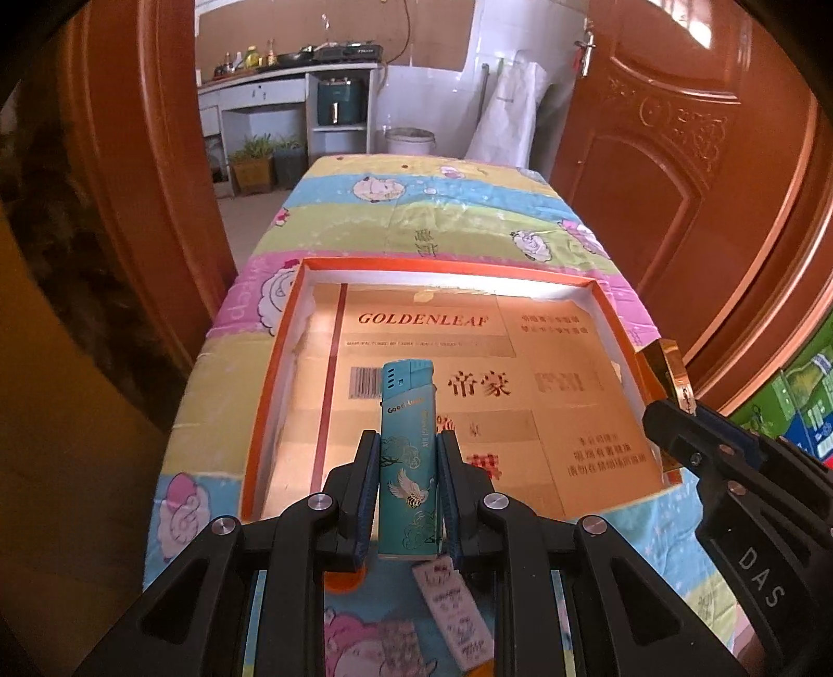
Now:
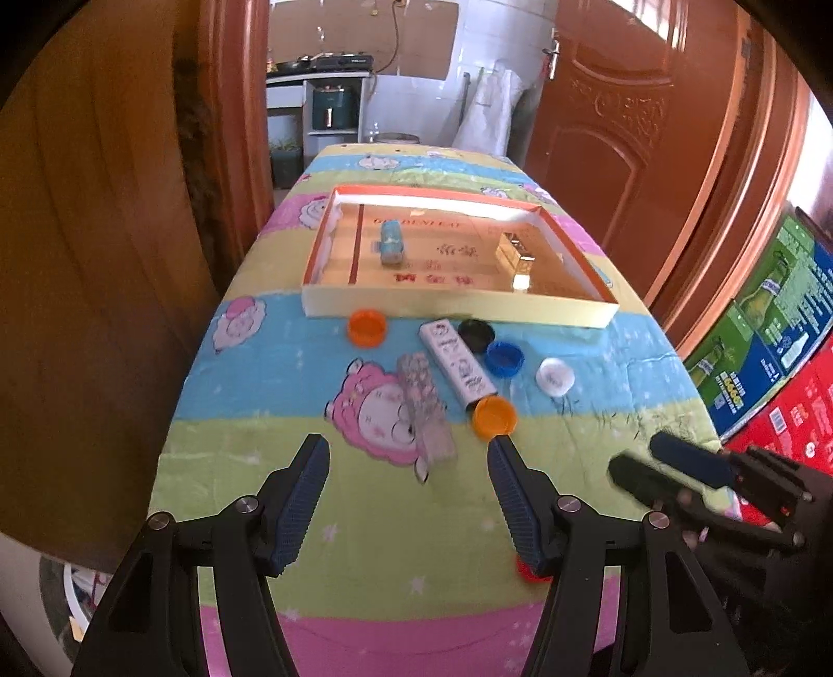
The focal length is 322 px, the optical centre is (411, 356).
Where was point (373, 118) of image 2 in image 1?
[384, 112]
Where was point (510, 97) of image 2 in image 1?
[535, 92]
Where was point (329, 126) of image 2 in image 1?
[336, 122]
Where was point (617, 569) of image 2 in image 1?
out of view
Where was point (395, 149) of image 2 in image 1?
[401, 164]
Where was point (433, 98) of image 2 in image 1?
[449, 90]
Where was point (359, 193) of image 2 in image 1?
[340, 268]
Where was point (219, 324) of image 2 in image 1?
[162, 516]
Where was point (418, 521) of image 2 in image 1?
out of view
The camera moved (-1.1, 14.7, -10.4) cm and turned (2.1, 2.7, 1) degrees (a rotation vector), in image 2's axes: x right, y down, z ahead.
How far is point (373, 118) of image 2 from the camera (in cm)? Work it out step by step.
Same point in image 1: (384, 112)
Lens distortion: too large to triangulate
Depth ≈ 171.7 cm
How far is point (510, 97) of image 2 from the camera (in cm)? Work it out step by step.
Same point in image 1: (535, 92)
Lens distortion: too large to triangulate
Depth ≈ 116.8 cm
